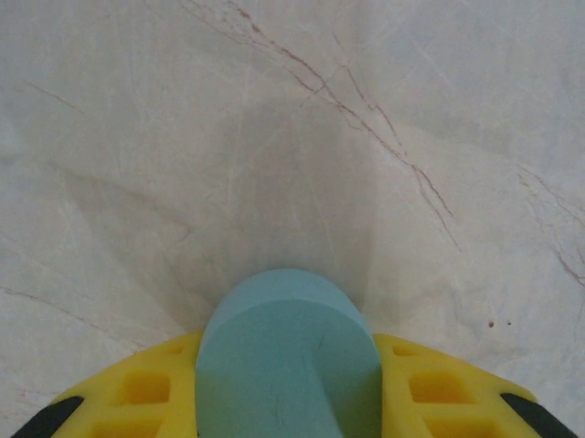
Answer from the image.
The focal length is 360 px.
### The surface at (265, 90) is how far from the camera? [metres]
0.085m

### the camera and the surface at (473, 205) less than 0.2m apart?
Yes

### The surface at (436, 88) is how far from the surface at (160, 41)? [metres]
0.066m

### From the camera, how far is the surface at (160, 41)? [metres]
0.082m

### hey which is further back, the surface at (436, 88) or the surface at (462, 392)
The surface at (436, 88)

